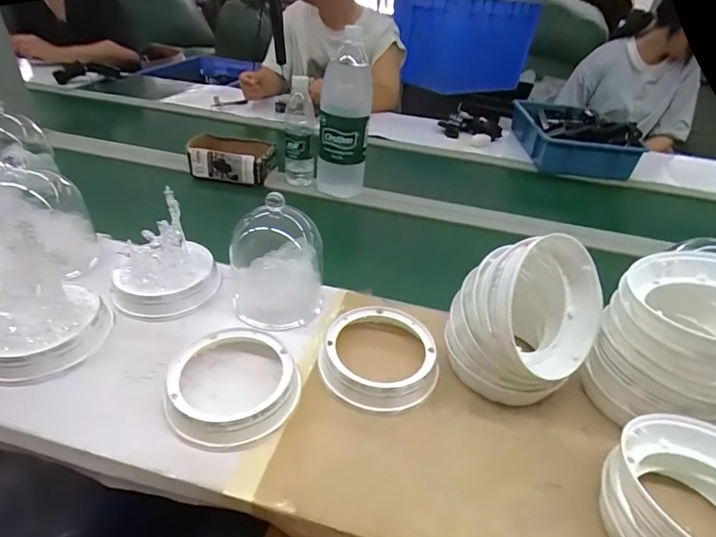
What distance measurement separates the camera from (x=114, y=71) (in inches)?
58.47

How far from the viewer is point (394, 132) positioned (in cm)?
121.5

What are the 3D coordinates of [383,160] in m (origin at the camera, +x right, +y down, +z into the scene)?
(0.065, -0.273, 1.076)

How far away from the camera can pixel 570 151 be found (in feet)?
3.602

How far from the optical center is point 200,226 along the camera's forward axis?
40.04 inches

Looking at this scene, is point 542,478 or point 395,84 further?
point 395,84

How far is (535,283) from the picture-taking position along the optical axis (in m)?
0.559

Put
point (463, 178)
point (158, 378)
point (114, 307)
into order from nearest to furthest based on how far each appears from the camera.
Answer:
point (158, 378)
point (114, 307)
point (463, 178)

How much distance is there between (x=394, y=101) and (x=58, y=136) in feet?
3.185

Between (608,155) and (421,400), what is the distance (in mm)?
922

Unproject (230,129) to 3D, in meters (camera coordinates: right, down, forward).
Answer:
(-0.396, -0.432, 1.325)

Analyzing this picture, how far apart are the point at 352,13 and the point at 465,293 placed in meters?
1.078

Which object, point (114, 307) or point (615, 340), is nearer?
point (615, 340)

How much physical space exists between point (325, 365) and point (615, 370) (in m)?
0.333

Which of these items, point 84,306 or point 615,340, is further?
point 84,306

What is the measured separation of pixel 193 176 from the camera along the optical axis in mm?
942

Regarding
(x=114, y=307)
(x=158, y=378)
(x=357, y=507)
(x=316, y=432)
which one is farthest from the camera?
(x=114, y=307)

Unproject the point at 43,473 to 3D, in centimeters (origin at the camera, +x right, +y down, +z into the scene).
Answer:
(-51.6, 33.7, 70.1)

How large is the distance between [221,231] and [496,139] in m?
0.816

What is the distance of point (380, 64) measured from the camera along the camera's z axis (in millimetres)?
1284

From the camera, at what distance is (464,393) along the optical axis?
1.741ft

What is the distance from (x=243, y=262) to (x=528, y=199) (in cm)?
90.0

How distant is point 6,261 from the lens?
0.655 metres
